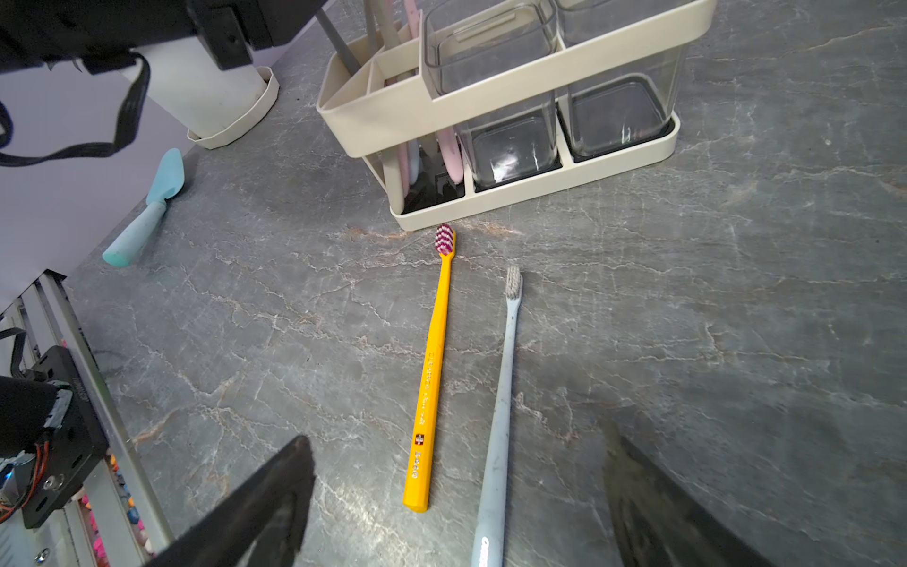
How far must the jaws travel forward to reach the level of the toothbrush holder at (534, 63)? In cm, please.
About 14.5 cm.

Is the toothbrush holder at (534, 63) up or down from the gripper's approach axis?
Up.

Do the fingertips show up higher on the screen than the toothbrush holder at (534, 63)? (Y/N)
N.

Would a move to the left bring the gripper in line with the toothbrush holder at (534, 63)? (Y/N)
N.

